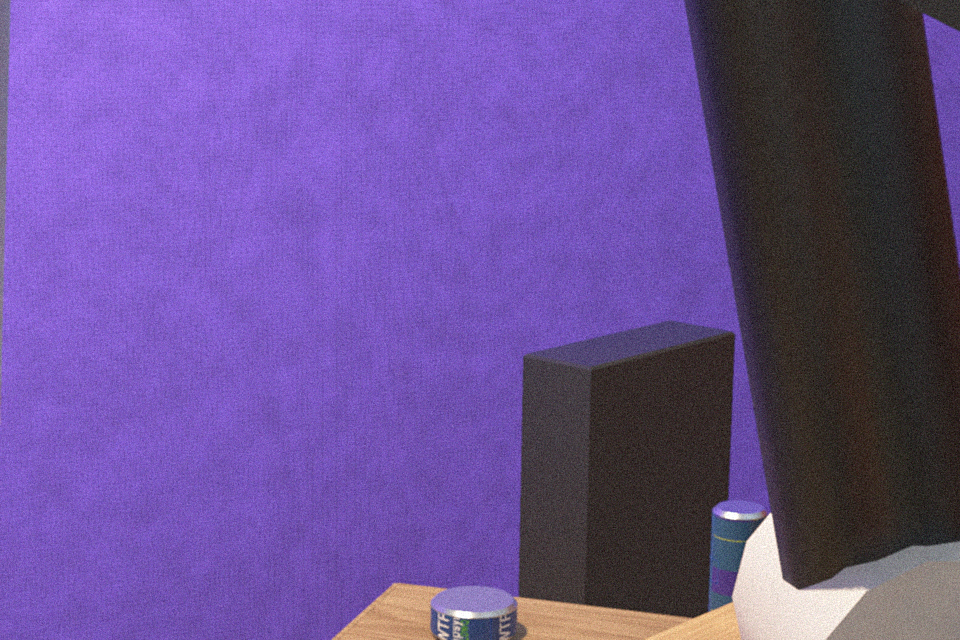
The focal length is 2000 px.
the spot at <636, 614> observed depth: 7 feet
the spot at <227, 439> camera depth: 10 feet
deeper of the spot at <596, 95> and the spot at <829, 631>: The spot at <596, 95>
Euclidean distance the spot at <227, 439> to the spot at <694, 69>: 3 feet
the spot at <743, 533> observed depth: 6 feet
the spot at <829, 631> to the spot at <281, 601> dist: 9 feet
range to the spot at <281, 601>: 11 feet
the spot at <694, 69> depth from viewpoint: 11 feet
